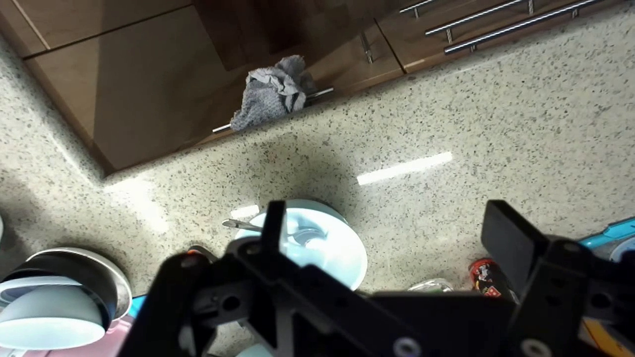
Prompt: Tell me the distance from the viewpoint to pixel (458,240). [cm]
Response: roughly 56.5 centimeters

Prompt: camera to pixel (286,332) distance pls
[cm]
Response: roughly 9.9 centimeters

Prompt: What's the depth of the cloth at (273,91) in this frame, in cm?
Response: roughly 54.2 centimeters

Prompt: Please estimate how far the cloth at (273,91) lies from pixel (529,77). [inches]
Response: roughly 13.2 inches

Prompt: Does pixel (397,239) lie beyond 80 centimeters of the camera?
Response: no

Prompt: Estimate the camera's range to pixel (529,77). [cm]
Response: roughly 43.1 centimeters

